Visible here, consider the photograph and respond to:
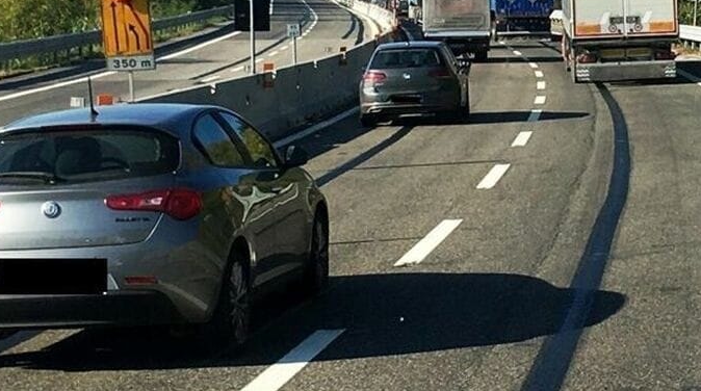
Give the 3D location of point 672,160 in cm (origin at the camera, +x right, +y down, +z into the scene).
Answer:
(395, -43, 1734)

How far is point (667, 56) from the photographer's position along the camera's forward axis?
32.3m

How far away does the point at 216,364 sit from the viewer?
7768 millimetres

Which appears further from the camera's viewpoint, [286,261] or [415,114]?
[415,114]

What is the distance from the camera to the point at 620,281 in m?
9.74

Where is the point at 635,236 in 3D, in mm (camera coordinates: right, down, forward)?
(2354, 340, 11668)

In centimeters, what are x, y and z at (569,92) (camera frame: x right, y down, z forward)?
(484, -229, 3130)

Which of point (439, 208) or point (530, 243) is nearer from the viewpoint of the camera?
point (530, 243)

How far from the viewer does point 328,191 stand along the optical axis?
52.0ft

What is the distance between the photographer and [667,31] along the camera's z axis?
32.2 meters

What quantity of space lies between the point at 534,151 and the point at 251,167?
10.9 meters

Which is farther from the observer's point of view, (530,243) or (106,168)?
(530,243)

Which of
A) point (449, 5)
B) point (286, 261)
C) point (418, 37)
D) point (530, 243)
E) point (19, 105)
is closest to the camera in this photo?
point (286, 261)

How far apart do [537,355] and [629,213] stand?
5.62m

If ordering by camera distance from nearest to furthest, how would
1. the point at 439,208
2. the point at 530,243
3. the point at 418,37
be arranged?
the point at 530,243 → the point at 439,208 → the point at 418,37

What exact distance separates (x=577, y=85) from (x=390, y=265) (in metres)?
23.2

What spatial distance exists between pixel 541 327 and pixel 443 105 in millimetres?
16131

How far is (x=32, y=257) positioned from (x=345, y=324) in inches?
85.3

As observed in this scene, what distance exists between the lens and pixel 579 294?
9.30 m

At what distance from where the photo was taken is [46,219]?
736 centimetres

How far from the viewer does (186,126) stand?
8.19 metres

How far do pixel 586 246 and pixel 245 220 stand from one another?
3933mm

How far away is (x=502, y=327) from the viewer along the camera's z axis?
8382mm
